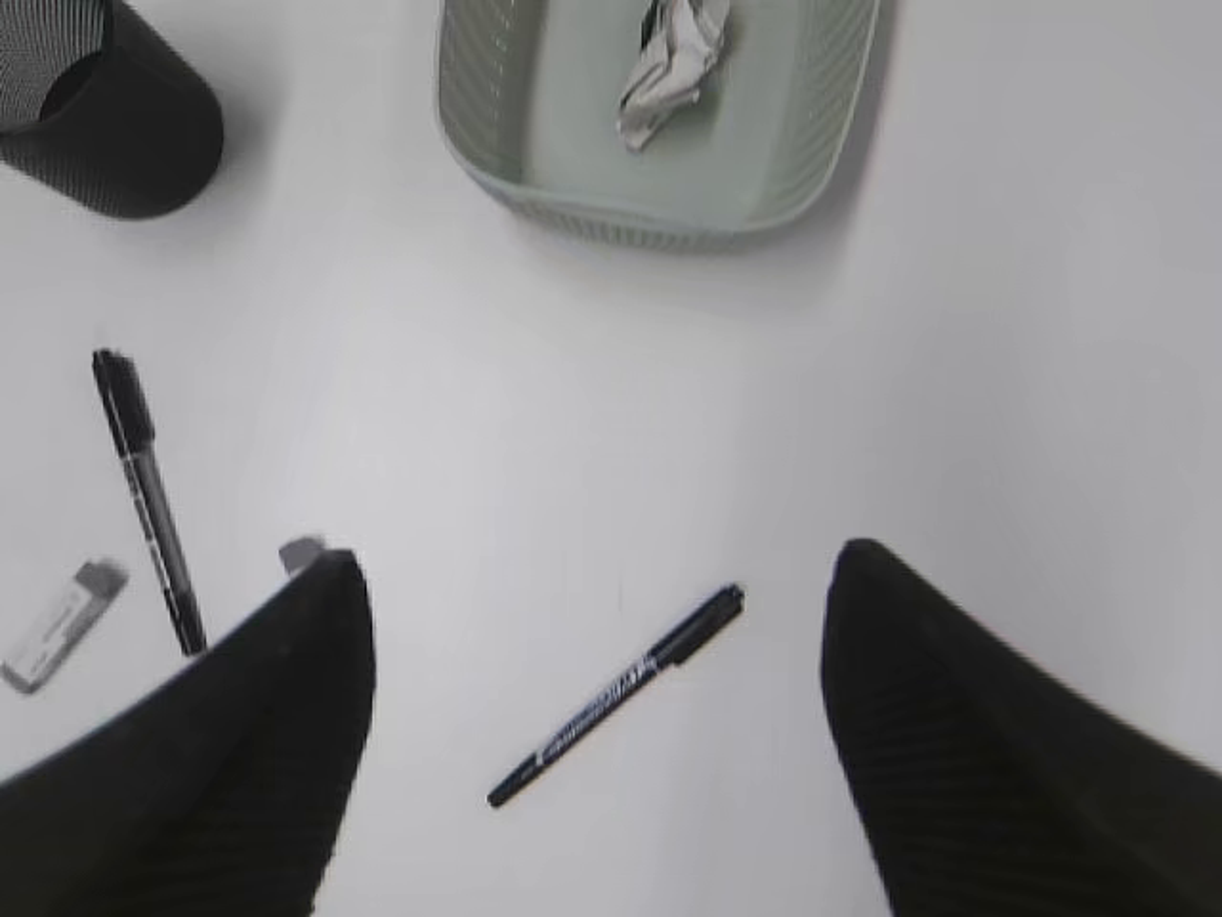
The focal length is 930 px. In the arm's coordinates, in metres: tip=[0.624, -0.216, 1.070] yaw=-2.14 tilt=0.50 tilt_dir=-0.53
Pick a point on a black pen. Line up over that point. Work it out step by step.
Black pen: at (673, 650)
Spot straight below the gripper: (609, 530)
Gap right in the image ~ 0.027 m
Gap up in the image ~ -0.051 m
Image right, in the arm's axes = (cos(yaw), sin(yaw)) = (cos(-2.14), sin(-2.14)) = (-0.539, -0.842)
Image up, in the arm's axes = (-sin(yaw), cos(yaw)) = (0.842, -0.539)
Move = gap right * image right + gap up * image up = 0.027 * (-0.539, -0.842) + (-0.051) * (0.842, -0.539) = (-0.057, 0.005) m
Goal = tip + move = (0.624, -0.216) + (-0.057, 0.005) = (0.567, -0.211) m
Length of the move = sqrt((-0.057)**2 + 0.005**2) = 0.057 m
Lined up before the move (within 0.02 m)? 0.057 >= 0.02, so no
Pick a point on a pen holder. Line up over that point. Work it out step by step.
Pen holder: at (107, 119)
Spot straight below the gripper: (609, 530)
Gap right in the image ~ -0.180 m
Gap up in the image ~ 0.153 m
Image right, in the arm's axes = (cos(yaw), sin(yaw)) = (cos(-2.14), sin(-2.14)) = (-0.539, -0.842)
Image up, in the arm's axes = (-sin(yaw), cos(yaw)) = (0.842, -0.539)
Move = gap right * image right + gap up * image up = -0.180 * (-0.539, -0.842) + 0.153 * (0.842, -0.539) = (0.226, 0.069) m
Goal = tip + move = (0.624, -0.216) + (0.226, 0.069) = (0.850, -0.147) m
Length of the move = sqrt(0.226**2 + 0.069**2) = 0.236 m
Lined up before the move (within 0.02 m)? 0.236 >= 0.02, so no
